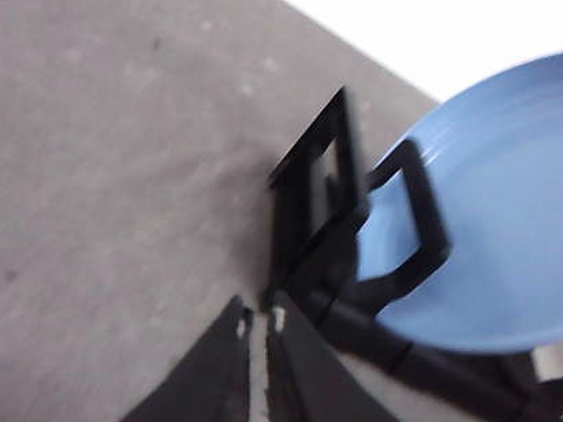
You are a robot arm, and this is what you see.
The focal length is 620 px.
Does the blue plate at pixel <548, 213> lie farther from the camera than the spot at pixel <365, 137>?
Answer: No
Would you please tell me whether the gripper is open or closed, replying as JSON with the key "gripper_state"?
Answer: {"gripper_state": "almost closed, with a narrow gap"}
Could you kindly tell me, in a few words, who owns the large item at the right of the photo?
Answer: I can't tell from a photo.
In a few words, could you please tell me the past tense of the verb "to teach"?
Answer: It's "taught".
The spot at pixel <122, 380> closer than the spot at pixel <212, 119>?
Answer: Yes
Say the depth of the spot at pixel <56, 228>. (in inches) Round it.
Answer: About 11 in
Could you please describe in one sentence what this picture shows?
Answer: A robot gripper points towards a black rack-like holder with a round, light blue plate in it, on a grey speckled surface.
